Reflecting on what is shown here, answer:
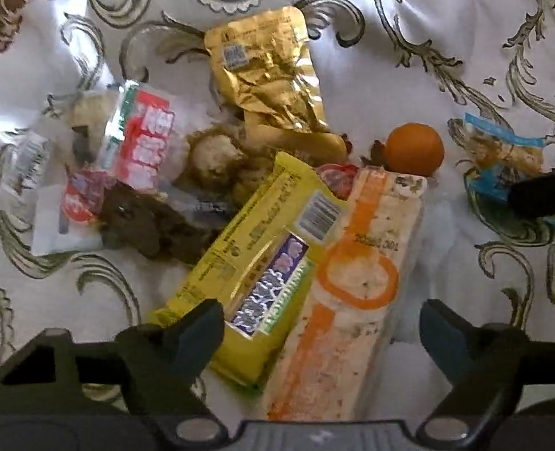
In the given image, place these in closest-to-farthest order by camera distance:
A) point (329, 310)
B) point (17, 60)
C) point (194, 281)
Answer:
point (329, 310) < point (194, 281) < point (17, 60)

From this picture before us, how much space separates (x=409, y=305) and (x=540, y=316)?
0.075 metres

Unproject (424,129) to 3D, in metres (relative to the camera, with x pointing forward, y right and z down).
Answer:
(0.237, 0.087, -0.057)

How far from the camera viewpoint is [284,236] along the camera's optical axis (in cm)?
19.4

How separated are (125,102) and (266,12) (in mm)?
97

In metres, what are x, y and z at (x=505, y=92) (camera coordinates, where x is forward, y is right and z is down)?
(0.295, 0.183, -0.108)

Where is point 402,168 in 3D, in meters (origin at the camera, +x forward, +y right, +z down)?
(0.241, 0.074, -0.034)

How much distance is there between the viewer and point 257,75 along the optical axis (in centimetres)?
23.6

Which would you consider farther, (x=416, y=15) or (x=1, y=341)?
(x=416, y=15)

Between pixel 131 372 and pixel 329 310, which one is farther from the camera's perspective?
pixel 329 310

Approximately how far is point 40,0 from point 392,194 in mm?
245

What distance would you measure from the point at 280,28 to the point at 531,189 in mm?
164

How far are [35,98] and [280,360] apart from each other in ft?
0.705

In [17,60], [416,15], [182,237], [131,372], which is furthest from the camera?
[416,15]

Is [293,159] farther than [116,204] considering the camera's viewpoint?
Yes

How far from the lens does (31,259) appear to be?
19.5 centimetres

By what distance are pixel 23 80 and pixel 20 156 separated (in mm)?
69

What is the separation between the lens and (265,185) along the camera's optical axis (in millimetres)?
202

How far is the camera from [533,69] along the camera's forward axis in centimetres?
29.8

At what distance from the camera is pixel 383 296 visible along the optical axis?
15.4 centimetres

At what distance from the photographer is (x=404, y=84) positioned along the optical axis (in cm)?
28.6

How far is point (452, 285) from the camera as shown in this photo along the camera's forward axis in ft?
0.636

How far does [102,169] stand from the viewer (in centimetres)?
20.0
